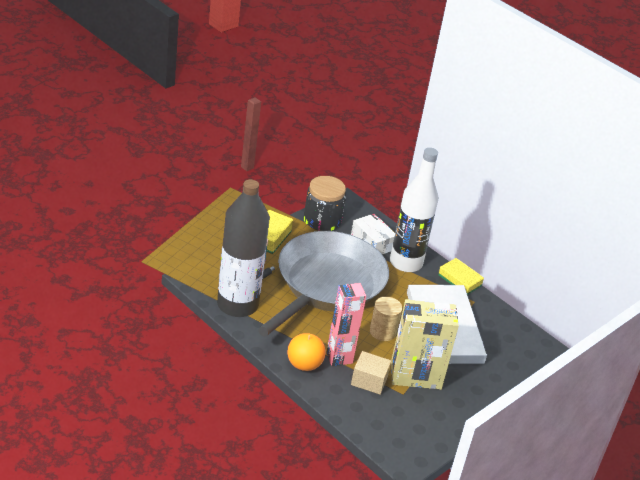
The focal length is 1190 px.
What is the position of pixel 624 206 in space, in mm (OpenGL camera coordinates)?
(664, 73, -2588)

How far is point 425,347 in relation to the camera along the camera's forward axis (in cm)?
229.5

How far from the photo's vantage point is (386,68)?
5.08 metres

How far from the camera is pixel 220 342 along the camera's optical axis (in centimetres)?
366.8

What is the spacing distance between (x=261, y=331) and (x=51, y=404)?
126.7 centimetres

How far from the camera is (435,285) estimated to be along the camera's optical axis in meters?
2.58

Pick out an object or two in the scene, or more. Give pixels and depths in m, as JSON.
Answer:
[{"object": "bottle", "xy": [243, 253], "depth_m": 2.349}]

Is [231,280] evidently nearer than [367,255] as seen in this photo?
Yes

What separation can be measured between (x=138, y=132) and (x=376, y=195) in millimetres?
934

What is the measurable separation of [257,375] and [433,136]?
103.3cm

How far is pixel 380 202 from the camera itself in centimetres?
433.4

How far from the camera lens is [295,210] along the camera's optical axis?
4233mm

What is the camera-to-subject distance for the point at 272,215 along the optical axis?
2.67 meters

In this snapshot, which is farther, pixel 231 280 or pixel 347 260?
pixel 347 260

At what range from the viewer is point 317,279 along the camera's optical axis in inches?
101.34

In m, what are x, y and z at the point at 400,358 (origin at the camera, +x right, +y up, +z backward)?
(0.157, -0.231, -2.314)

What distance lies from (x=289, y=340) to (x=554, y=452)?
571 millimetres

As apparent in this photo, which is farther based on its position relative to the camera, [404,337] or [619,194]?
[619,194]
